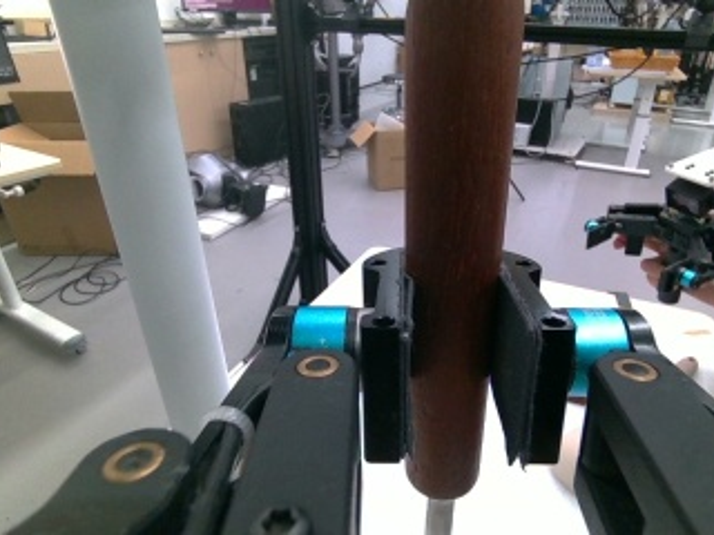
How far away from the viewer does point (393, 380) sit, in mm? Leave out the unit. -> 80
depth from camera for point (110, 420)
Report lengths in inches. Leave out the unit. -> 55.8
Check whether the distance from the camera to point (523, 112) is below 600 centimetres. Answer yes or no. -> yes
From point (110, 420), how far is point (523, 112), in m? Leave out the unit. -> 3.351
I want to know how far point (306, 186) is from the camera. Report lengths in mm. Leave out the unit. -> 1601
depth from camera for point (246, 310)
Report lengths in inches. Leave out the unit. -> 73.8
